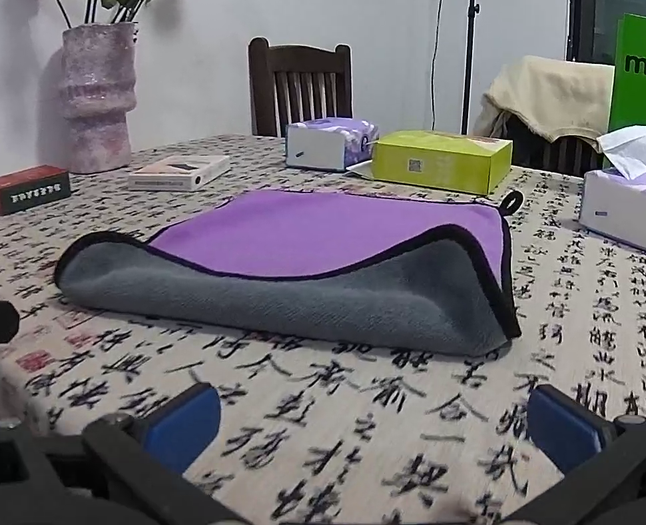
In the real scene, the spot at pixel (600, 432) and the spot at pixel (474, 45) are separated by 78 inches, point to point.
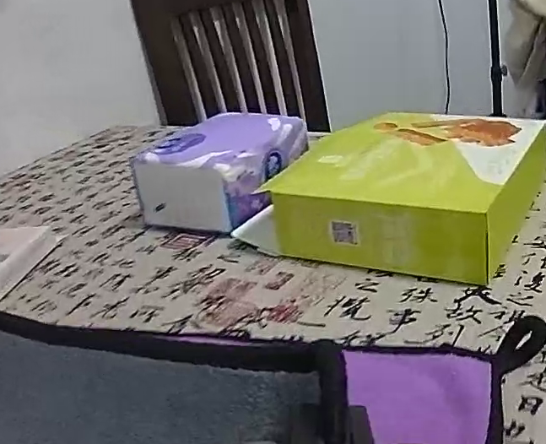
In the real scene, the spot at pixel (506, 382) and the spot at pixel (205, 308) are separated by 8 inches, point to point.
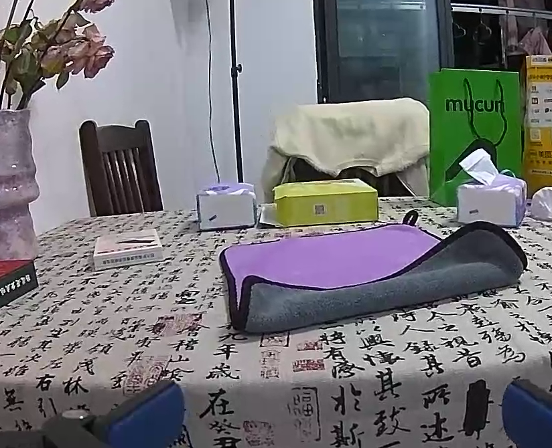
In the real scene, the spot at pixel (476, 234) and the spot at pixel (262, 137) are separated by 73 inches, point to point.
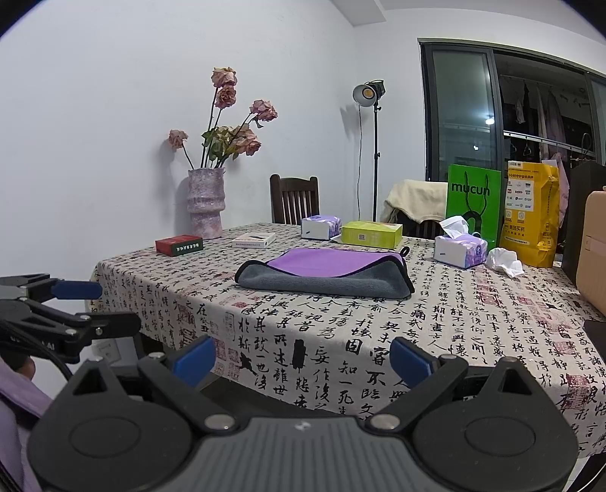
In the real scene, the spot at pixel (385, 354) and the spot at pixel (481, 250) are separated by 20 inches, point to point.
